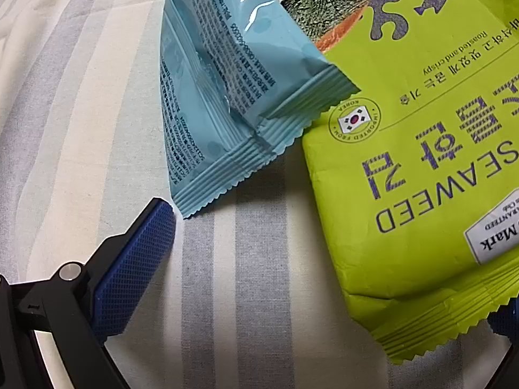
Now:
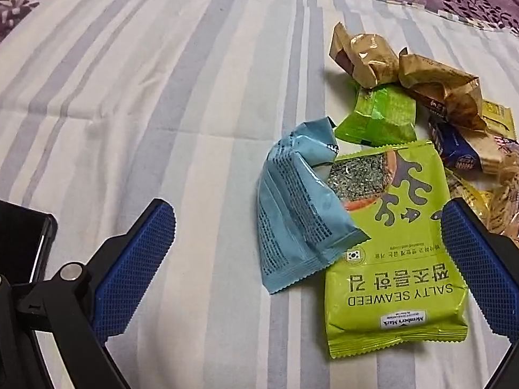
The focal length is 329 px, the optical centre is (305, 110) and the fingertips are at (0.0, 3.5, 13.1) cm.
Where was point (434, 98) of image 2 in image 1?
out of view
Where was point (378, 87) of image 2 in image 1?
out of view
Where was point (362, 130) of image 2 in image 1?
out of view
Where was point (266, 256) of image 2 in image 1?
[170, 149]
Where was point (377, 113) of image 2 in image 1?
out of view
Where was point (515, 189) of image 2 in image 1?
out of view
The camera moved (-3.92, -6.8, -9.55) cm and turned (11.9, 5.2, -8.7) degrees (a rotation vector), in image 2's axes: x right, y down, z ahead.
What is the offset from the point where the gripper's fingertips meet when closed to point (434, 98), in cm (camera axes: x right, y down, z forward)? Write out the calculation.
In image 1: out of view, so can't triangulate
Estimated depth ≈ 29.0 cm
Right of the camera ≈ 12.1 cm
Down from the camera ≈ -1.0 cm
From the fingertips = (right, down, depth) - fingertips = (12.1, -1.0, 29.0) - (0.0, 3.5, 13.1) = (12.1, -4.5, 15.9) cm
Between the fingers? no
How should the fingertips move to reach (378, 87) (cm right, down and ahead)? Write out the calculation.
In image 1: out of view, so can't triangulate
Estimated depth ≈ 30.7 cm
Right of the camera = (x - centre x) * depth / focal length = (378 - 305) * 30.7 / 329 = 6.8 cm
Down from the camera = (y - centre y) * depth / focal length = (87 - 110) * 30.7 / 329 = -2.1 cm
From the fingertips = (right, down, depth) - fingertips = (6.8, -2.1, 30.7) - (0.0, 3.5, 13.1) = (6.8, -5.6, 17.6) cm
Between the fingers? no
